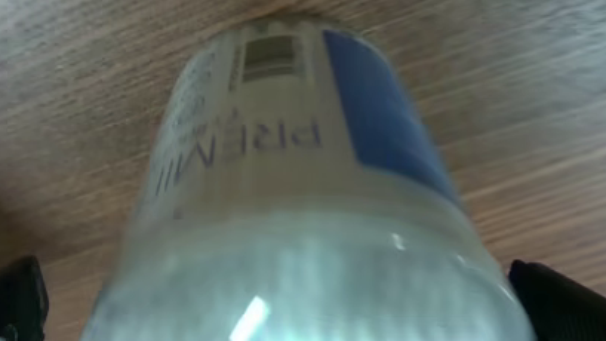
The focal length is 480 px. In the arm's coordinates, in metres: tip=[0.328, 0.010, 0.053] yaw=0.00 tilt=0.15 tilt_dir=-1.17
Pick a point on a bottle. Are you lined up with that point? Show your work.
Bottle: pixel (307, 264)
Going straight down, the gripper lands at: (276, 102)
Offset right in the image ≈ 0.002 m
Offset up in the image ≈ 0.026 m (as if seen from straight overhead; perspective puts the point's pixel below the landing spot)
Image right, in the arm's axes = (cos(yaw), sin(yaw)) = (cos(0.00), sin(0.00)) = (1.000, 0.000)
Image up, in the arm's axes = (-sin(yaw), cos(yaw)) = (0.000, 1.000)
Move = offset right * image right + offset up * image up = 0.002 * (1.000, 0.000) + 0.026 * (0.000, 1.000) = (0.002, 0.026) m
New position = tip + move = (0.328, 0.010) + (0.002, 0.026) = (0.330, 0.036) m
Distance to move = sqrt(0.002^2 + 0.026^2) = 0.026 m
Lined up (within 0.02 m)? 0.026 >= 0.02, so no
